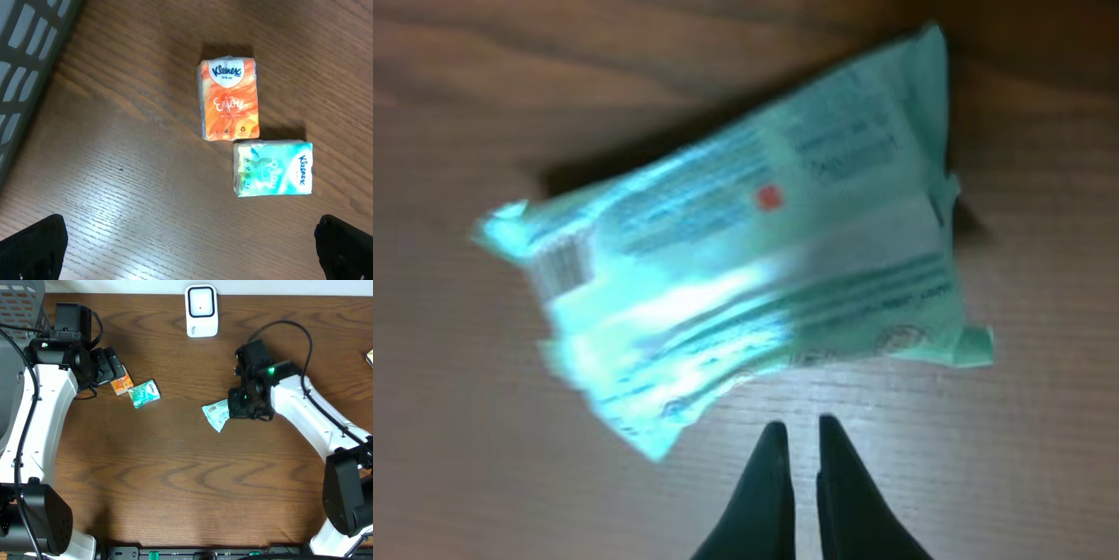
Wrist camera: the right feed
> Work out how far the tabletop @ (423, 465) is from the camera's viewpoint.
20.7 cm
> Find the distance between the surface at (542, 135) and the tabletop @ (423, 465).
14.3 cm
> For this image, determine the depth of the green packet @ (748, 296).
11.5 cm
